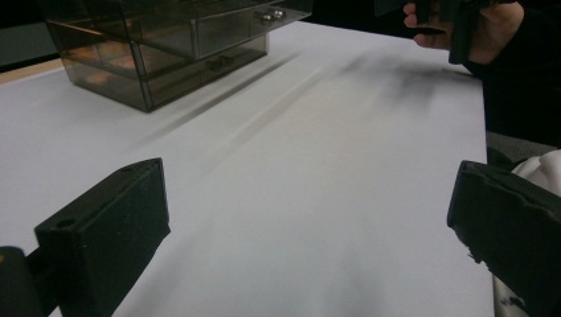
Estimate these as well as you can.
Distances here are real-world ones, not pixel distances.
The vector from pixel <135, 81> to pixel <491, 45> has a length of 42.1 centimetres.
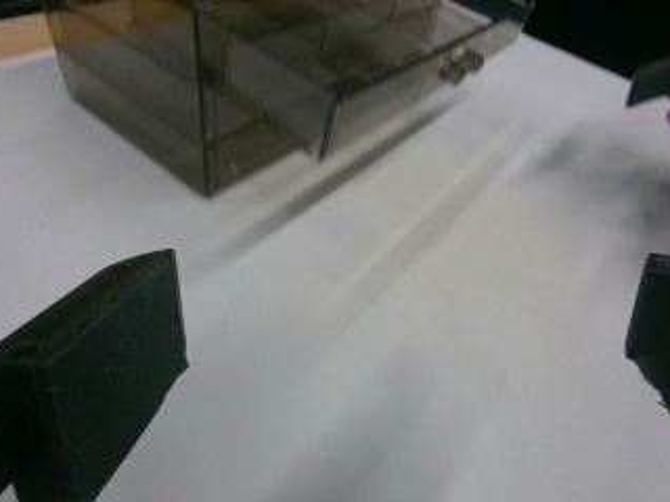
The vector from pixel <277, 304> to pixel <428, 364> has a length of 7.9 centimetres.
